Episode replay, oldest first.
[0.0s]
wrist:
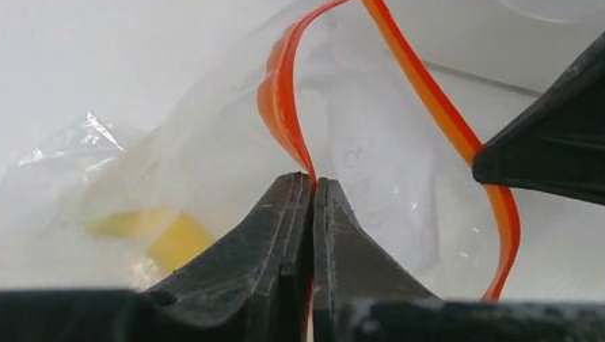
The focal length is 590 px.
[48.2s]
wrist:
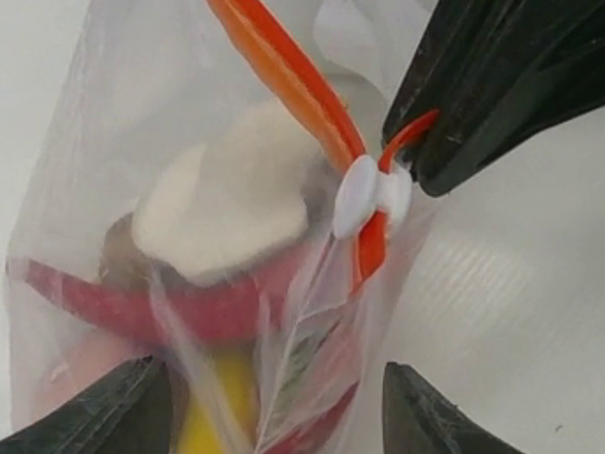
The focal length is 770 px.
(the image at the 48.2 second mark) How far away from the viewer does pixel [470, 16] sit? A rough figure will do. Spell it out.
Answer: one hundred fifty-two millimetres
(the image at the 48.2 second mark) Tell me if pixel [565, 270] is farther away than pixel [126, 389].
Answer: yes
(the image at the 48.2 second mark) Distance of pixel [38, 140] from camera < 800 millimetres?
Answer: yes
